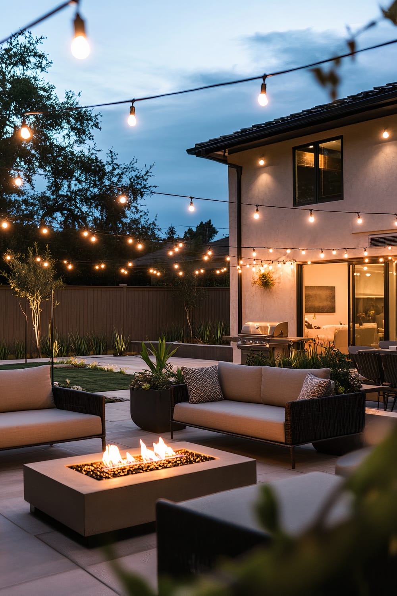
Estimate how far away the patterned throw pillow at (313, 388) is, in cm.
539.8
